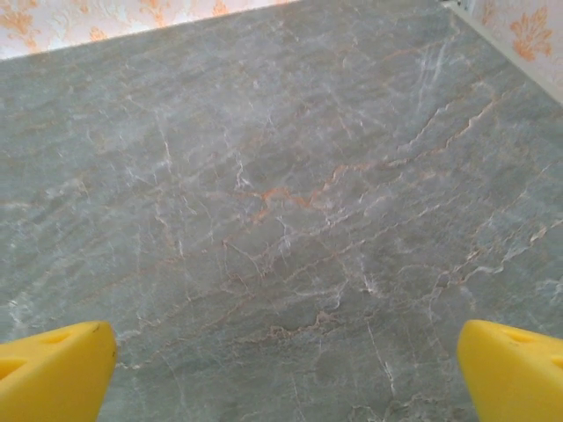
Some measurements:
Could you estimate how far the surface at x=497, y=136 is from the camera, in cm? 22.5 centimetres.
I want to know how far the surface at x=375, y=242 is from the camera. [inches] 7.4 inches.
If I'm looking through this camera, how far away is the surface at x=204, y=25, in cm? 36.0 centimetres.
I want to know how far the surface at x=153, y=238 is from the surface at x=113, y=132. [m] 0.115 metres.
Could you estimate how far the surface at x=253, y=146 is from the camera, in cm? 24.2 centimetres.
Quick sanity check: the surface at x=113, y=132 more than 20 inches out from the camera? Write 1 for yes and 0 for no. 0
